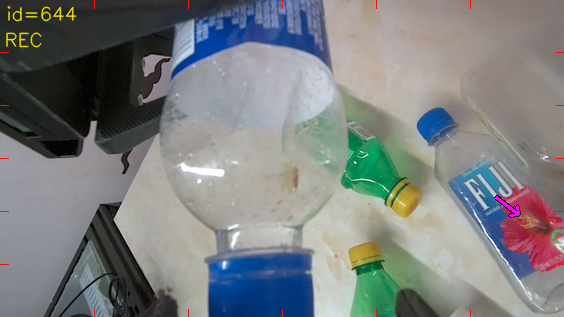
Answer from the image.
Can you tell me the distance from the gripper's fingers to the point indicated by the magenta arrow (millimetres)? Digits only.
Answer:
218
